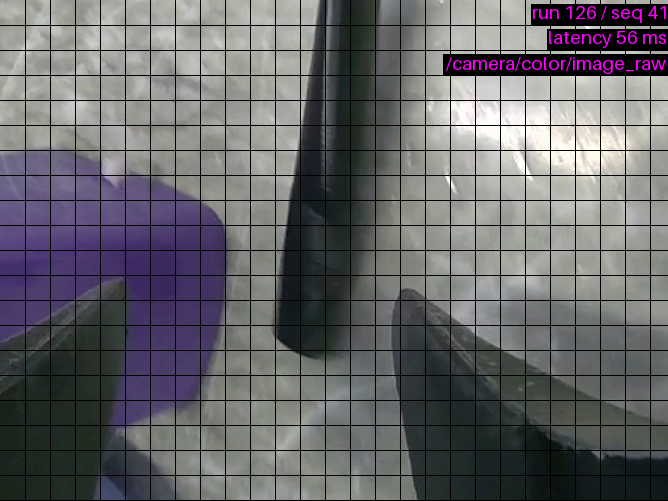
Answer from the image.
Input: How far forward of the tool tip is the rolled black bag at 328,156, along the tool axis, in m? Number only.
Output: 0.064
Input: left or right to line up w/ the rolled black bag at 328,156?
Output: right
